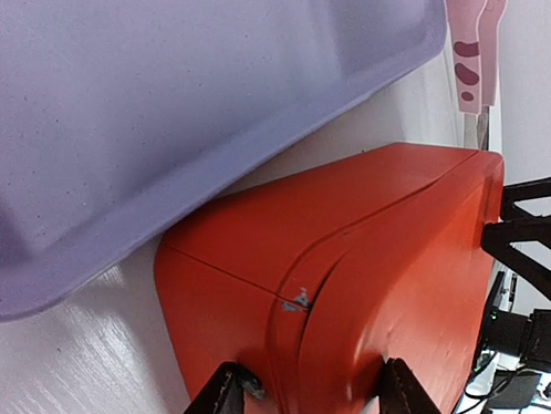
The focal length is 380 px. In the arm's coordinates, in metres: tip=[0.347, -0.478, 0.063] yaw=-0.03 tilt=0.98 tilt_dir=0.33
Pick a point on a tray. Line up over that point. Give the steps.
Tray: at (148, 61)
Where the gripper would land: (190, 321)
Gap right in the image ≈ -0.013 m
Gap up in the image ≈ 0.088 m
Image right, in the arm's axes = (cos(yaw), sin(yaw)) = (cos(-0.03), sin(-0.03)) = (1.000, -0.030)
Image up, in the arm's axes = (-sin(yaw), cos(yaw)) = (0.030, 1.000)
Move = gap right · image right + gap up · image up = -0.013 · (1.000, -0.030) + 0.088 · (0.030, 1.000) = (-0.010, 0.088) m
Target = tip + move = (0.347, -0.478) + (-0.010, 0.088) = (0.337, -0.390) m
Length of the move = √((-0.010)² + 0.088²) = 0.089 m
Lined up before moving (within 0.02 m)? 0.089 ≥ 0.02, so no
